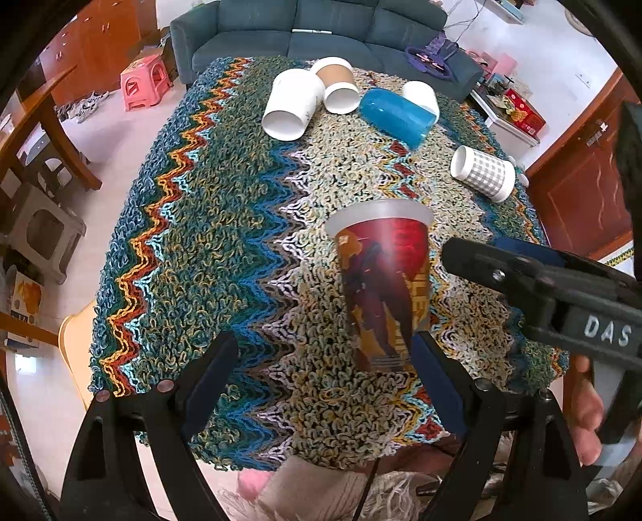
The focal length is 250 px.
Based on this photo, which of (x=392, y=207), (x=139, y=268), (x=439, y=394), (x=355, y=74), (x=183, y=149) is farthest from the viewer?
(x=355, y=74)

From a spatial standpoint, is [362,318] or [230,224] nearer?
[362,318]

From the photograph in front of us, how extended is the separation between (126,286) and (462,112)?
70.3 centimetres

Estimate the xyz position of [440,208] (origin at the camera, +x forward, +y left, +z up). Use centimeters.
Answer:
(27.9, -14.8, 7.5)

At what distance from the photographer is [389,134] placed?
31.5 centimetres

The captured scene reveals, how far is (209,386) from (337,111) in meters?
0.36

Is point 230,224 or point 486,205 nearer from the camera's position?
point 230,224

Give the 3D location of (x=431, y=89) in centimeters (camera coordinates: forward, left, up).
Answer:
(32.8, -19.9, 32.2)

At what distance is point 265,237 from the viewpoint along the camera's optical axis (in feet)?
0.72

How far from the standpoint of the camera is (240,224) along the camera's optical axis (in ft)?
0.71

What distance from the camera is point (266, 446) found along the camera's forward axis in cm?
15.4

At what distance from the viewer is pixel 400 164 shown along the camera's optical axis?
28.8 cm

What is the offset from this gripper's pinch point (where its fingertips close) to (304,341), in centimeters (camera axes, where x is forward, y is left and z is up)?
(6.1, 1.4, -2.4)

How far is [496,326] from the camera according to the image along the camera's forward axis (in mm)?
230

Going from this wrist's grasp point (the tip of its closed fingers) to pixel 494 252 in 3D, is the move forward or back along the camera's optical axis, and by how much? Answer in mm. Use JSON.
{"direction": "back", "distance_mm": 36}

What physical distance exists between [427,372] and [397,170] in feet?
0.87

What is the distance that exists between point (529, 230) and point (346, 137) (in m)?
0.36

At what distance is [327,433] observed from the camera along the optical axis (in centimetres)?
16.4

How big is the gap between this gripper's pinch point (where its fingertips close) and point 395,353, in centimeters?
5.3

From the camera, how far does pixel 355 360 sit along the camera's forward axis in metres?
0.17

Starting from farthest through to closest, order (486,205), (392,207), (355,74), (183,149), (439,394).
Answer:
1. (355,74)
2. (486,205)
3. (183,149)
4. (392,207)
5. (439,394)

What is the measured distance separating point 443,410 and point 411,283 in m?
0.09

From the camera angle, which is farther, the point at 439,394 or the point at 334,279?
the point at 334,279

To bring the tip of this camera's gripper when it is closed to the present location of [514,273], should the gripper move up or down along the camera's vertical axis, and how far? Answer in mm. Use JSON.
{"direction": "up", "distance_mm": 33}

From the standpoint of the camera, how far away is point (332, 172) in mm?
262

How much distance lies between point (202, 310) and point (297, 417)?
11.5 cm

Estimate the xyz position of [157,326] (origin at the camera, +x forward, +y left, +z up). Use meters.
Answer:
(0.171, 0.139, -0.050)
